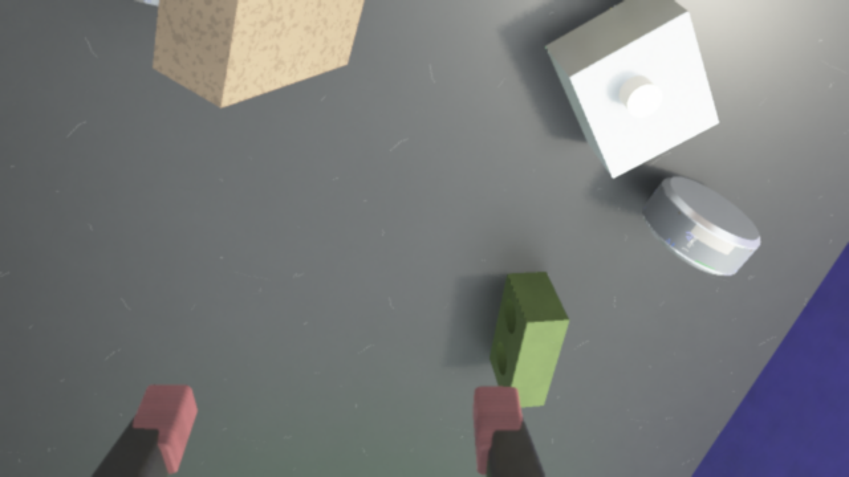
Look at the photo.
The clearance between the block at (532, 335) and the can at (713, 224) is 9.2 centimetres.
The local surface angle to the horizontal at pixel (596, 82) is 0°.
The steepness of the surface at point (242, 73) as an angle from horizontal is 51°.
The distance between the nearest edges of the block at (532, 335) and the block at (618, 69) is 12.8 centimetres.
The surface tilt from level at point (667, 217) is 76°.
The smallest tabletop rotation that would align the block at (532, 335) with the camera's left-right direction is 85°.
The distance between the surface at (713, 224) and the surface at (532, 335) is 16.1 centimetres.
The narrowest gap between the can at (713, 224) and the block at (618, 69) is 4.8 centimetres.
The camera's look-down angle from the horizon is 50°.
